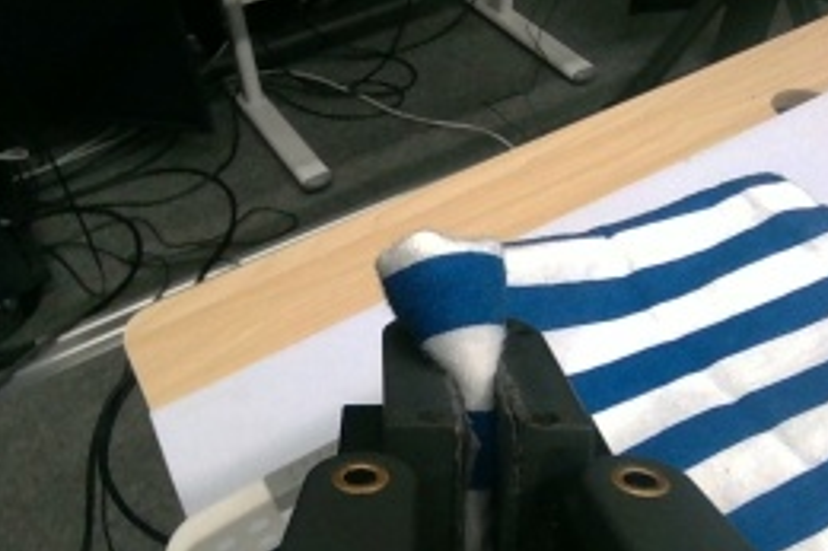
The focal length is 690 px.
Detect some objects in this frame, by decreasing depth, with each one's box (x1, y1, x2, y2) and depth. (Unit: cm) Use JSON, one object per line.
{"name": "white cable", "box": [13, 127, 137, 182], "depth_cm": 161.4}
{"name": "black cable", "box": [61, 127, 178, 191], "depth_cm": 161.2}
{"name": "black cable", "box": [92, 363, 169, 545], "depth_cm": 120.8}

